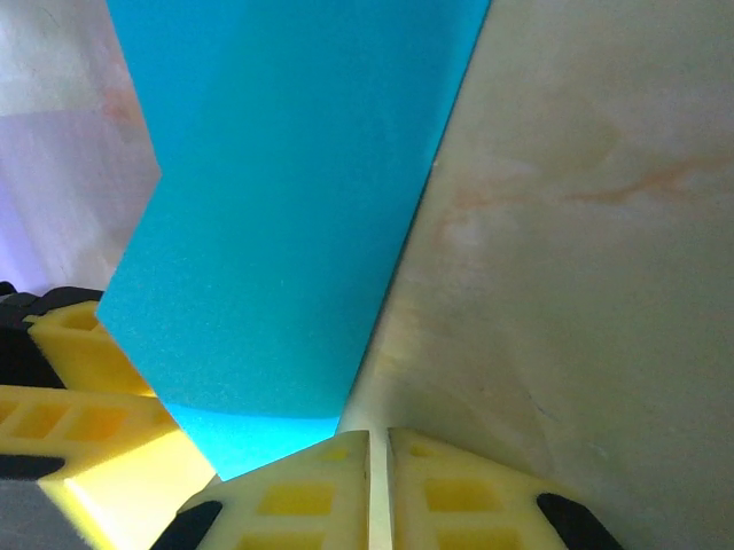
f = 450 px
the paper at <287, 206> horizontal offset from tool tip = 1.5 centimeters to the left
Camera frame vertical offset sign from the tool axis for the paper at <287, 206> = Up
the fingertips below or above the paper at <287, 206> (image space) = Below
